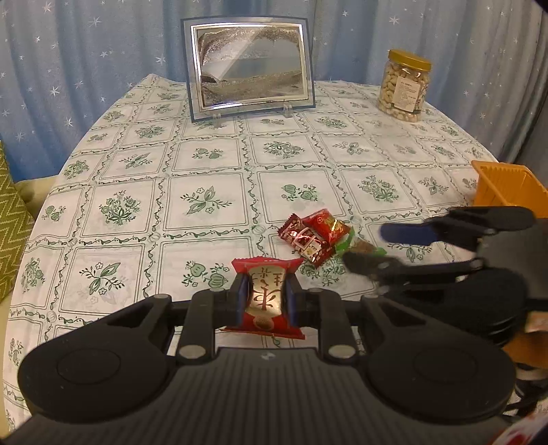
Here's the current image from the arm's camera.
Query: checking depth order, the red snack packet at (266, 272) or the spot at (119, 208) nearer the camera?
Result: the red snack packet at (266, 272)
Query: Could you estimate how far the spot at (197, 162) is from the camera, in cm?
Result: 30.3 cm
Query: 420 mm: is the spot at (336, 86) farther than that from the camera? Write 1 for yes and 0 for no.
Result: 1
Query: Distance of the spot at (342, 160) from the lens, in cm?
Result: 32.2 cm
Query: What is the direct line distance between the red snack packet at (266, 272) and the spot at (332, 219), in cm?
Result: 10.4 cm
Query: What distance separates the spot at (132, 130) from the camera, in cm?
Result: 36.3 cm
